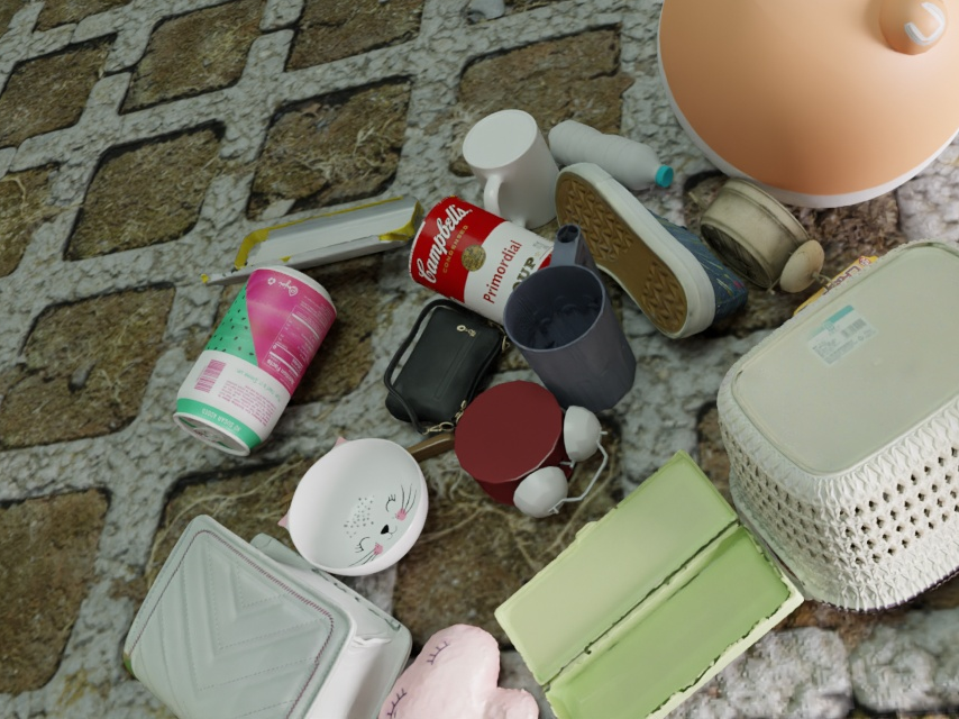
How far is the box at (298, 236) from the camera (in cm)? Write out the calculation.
Edges: (202, 275), (418, 225)
Physical size ~ 22.3 cm
Size in pixels = sqrt((418 - 202)**2 + (275 - 225)**2) = 222 px
Focal length ~ 1030 px
Distance from the camera = focal length * physical size / size in pixels = 1030 * 22.3 / 222 = 103.5 cm
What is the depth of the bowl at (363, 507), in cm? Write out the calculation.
Edges: (280, 521), (425, 521)
Physical size ~ 11.8 cm
Size in pixels = 425 - 280 = 145 px
Distance from the camera = focal length * physical size / size in pixels = 1030 * 11.8 / 145 = 83.8 cm
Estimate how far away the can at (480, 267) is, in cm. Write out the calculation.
Edges: (432, 209), (546, 266)
Physical size ~ 11.2 cm
Size in pixels = sqrt((546 - 432)**2 + (266 - 209)**2) = 127 px
Distance from the camera = focal length * physical size / size in pixels = 1030 * 11.2 / 127 = 90.8 cm
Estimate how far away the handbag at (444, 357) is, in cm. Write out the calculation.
Edges: (474, 312), (405, 422)
Physical size ~ 11.3 cm
Size in pixels = sqrt((474 - 405)**2 + (422 - 312)**2) = 130 px
Distance from the camera = focal length * physical size / size in pixels = 1030 * 11.3 / 130 = 89.5 cm
